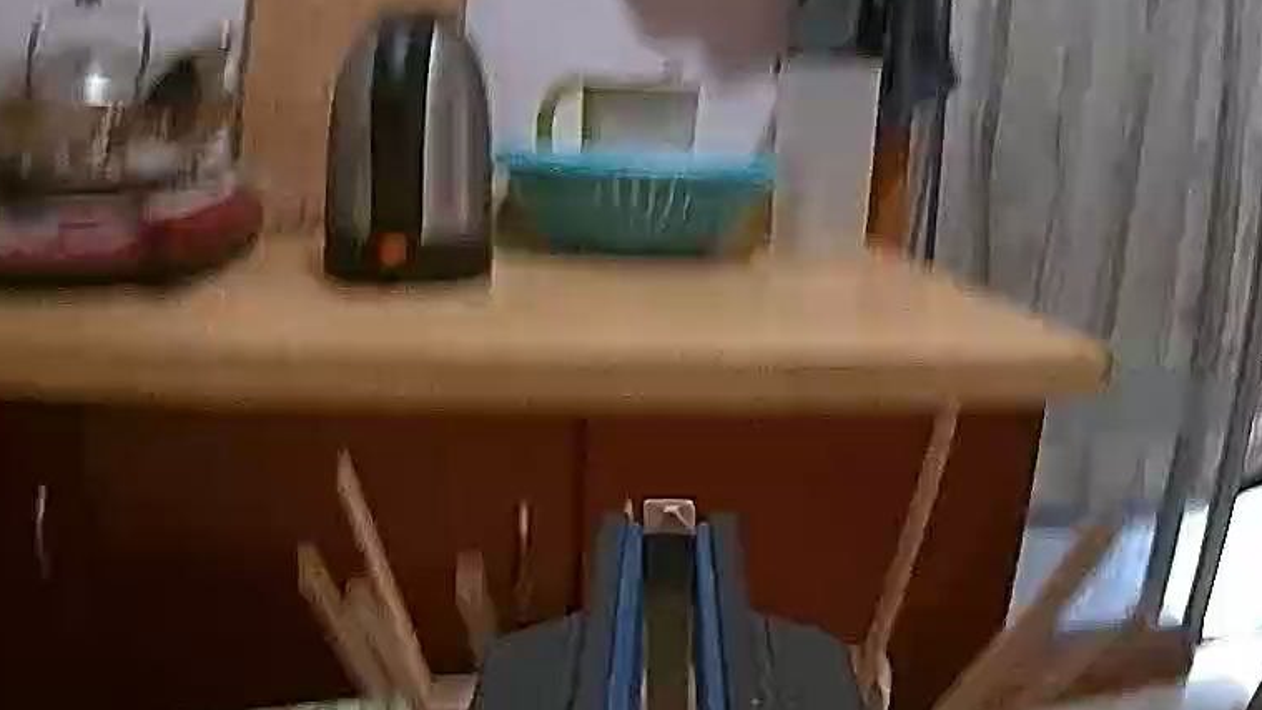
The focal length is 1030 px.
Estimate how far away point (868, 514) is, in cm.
75.9
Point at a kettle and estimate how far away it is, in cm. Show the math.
Position in the image: (406, 103)
Edge pixels: (408, 10), (408, 281)
Size in pixels = 281 - 10 = 271 px
True size: about 21.6 cm
Distance from the camera = focal length * true size / size in pixels = 1030 * 21.6 / 271 = 82.1 cm
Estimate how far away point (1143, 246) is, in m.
1.693
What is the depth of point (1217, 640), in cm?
177.4
